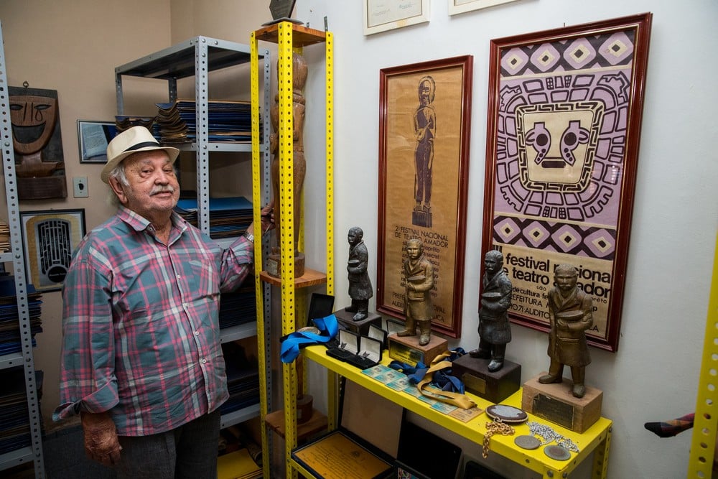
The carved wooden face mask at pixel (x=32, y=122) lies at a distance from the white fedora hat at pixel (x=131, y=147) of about 4.5 feet.
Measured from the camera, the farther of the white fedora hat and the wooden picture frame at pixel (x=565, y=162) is the white fedora hat.
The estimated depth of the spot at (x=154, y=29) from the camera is 11.7 feet.
